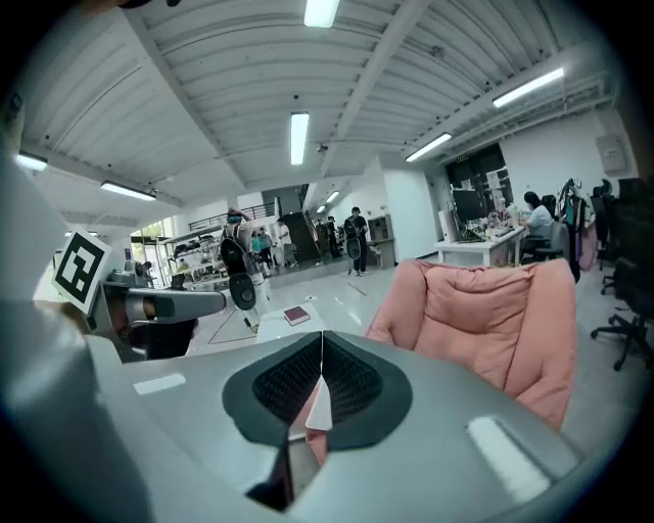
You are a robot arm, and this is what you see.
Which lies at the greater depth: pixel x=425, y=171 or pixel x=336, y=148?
pixel x=425, y=171
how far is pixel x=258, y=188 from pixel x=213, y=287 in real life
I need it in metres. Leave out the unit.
2.73
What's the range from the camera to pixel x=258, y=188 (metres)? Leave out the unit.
3.65
